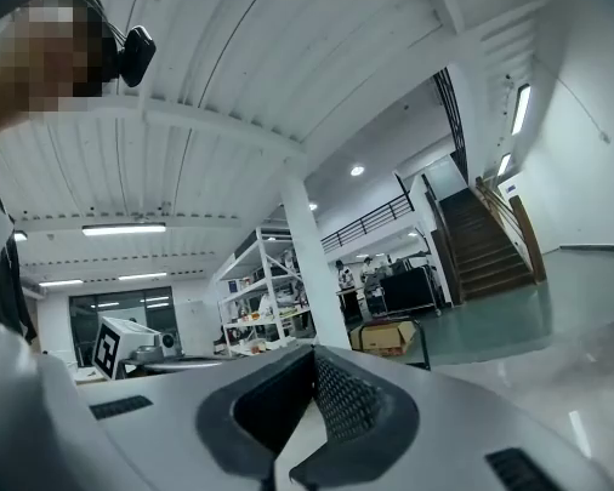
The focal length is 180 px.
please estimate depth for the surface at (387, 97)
1.40 meters.
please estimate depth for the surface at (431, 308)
2.78 meters.
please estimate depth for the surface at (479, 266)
2.55 meters.
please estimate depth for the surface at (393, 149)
6.37 meters.
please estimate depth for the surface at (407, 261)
3.21 meters.
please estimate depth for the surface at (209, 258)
4.83 meters.
